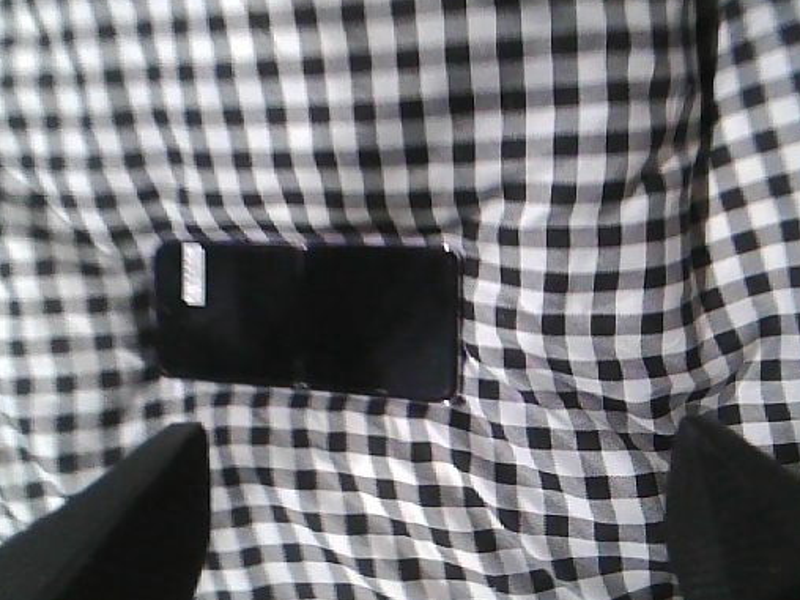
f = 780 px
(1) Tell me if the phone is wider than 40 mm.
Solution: yes
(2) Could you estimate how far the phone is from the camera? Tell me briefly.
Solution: Approximately 387 mm.
